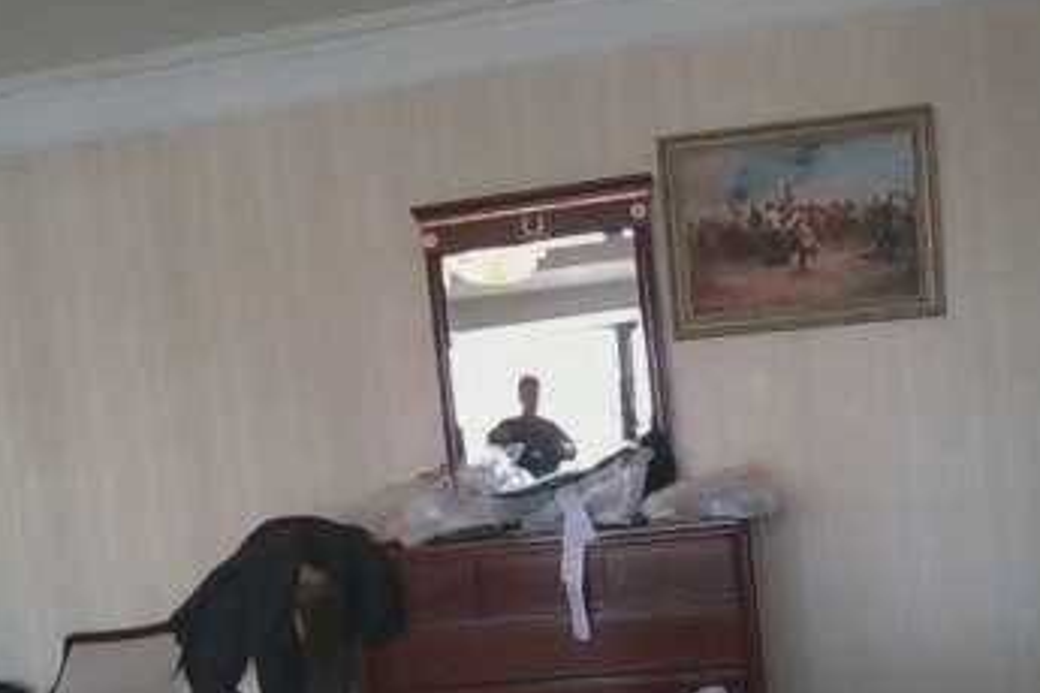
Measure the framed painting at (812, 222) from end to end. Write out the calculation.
Physical size: about 79.6 cm
Opposite edges: (667, 236), (934, 211)
Apparent size = sqrt((934 - 667)^2 + (236 - 211)^2) = 268 px
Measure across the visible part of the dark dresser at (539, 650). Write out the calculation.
Physical size: about 110.0 cm
Opposite edges: (374, 653), (760, 647)
Apparent size = sqrt((760 - 374)^2 + (653 - 647)^2) = 386 px
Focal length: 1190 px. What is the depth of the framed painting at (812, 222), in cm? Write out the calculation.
Distance from the camera = focal length * physical size / apparent size = 1190 * 79.6 / 268 = 353.4 cm
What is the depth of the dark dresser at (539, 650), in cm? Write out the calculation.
Distance from the camera = focal length * physical size / apparent size = 1190 * 110.0 / 386 = 339.1 cm
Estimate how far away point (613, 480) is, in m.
3.289
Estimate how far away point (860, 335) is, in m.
3.568
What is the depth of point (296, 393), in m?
3.893
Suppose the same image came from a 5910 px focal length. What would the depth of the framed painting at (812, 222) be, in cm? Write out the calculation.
Distance from the camera = focal length * physical size / apparent size = 5910 * 79.6 / 268 = 1755.4 cm
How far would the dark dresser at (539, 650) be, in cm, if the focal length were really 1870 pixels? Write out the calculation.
Distance from the camera = focal length * physical size / apparent size = 1870 * 110.0 / 386 = 532.9 cm
